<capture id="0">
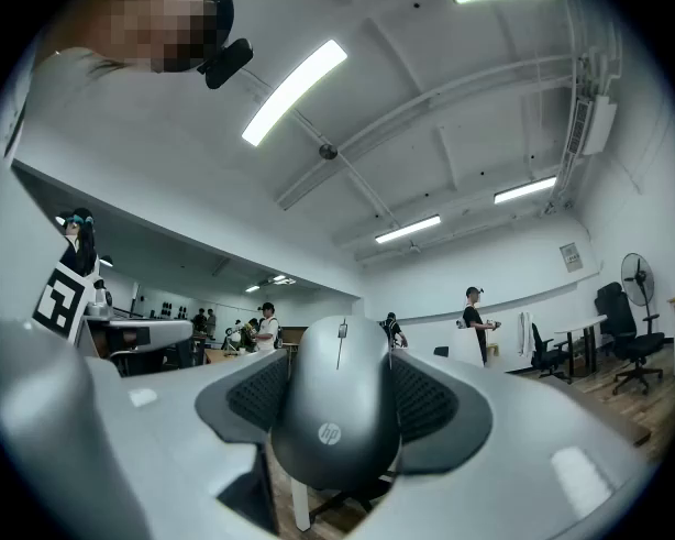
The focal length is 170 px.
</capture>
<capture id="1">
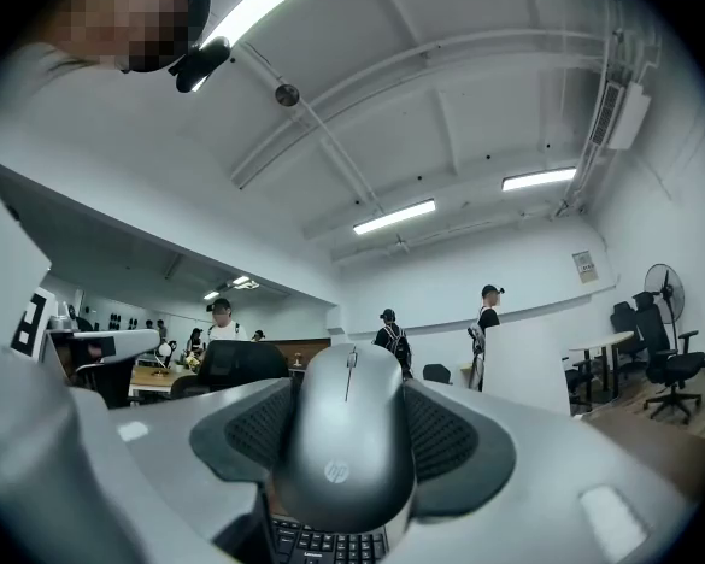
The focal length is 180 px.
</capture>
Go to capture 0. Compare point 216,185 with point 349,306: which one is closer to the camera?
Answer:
point 216,185
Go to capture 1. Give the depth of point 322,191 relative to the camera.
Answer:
about 2.83 m
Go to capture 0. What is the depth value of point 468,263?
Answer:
about 3.23 m
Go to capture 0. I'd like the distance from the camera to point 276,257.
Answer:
about 2.81 m
